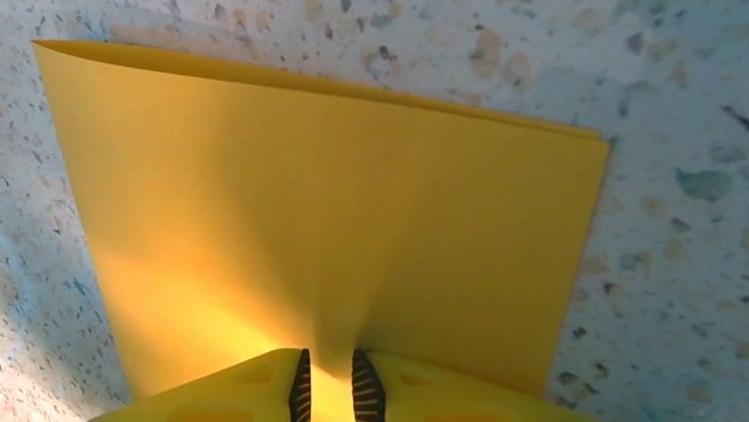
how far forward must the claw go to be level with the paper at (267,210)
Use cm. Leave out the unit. 0.7
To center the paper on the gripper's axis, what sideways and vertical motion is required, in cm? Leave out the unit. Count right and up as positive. (-1.1, 2.9)
